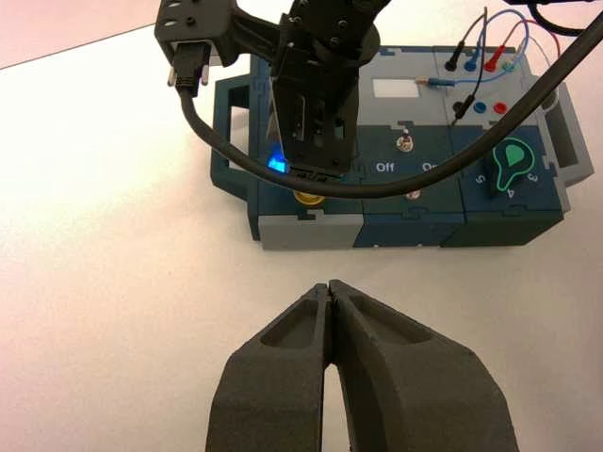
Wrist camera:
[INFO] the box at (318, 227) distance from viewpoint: 39.0 centimetres
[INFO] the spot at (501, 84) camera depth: 45.1 centimetres
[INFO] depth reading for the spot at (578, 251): 47.7 centimetres
